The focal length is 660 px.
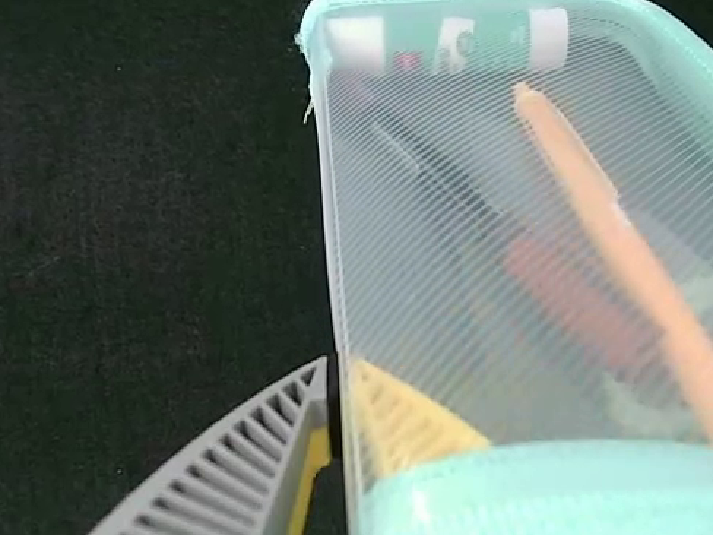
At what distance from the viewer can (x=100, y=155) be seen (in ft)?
0.683

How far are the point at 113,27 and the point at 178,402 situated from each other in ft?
0.388

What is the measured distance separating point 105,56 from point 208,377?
105mm

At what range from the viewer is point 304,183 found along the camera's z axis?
0.206 meters

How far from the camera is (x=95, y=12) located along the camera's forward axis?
21.2cm

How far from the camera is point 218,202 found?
20.6cm

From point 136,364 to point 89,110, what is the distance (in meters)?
0.080

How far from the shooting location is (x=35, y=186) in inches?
8.20

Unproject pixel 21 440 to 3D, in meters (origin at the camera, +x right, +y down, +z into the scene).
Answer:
(-0.100, 0.052, 0.203)

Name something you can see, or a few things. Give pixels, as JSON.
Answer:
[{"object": "thicker edge band", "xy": [582, 491]}]

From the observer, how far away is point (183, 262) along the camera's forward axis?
20.5 cm

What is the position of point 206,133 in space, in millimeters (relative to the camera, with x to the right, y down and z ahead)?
(-46, -41, 207)

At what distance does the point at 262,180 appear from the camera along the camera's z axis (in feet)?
0.676

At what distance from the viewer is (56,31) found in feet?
0.696

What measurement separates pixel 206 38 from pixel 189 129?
0.095ft
